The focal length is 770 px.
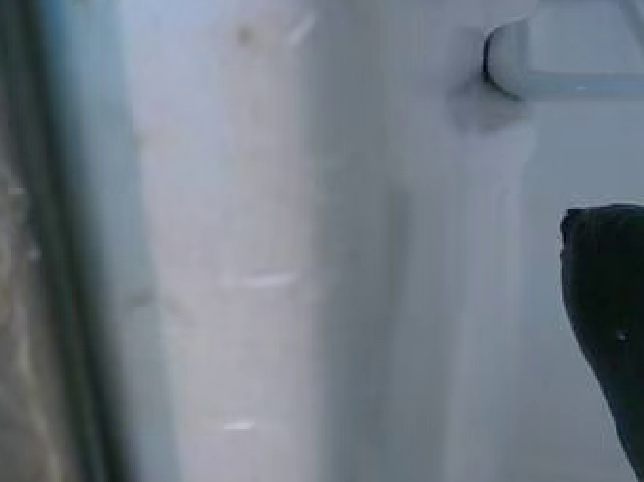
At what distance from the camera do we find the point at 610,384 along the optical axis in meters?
0.095

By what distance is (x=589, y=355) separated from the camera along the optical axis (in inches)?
3.96

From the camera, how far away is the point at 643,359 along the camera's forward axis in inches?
3.42

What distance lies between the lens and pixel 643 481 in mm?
88

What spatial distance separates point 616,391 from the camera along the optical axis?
0.307 ft

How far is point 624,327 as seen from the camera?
0.091 metres

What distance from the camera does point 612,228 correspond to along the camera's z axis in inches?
3.62
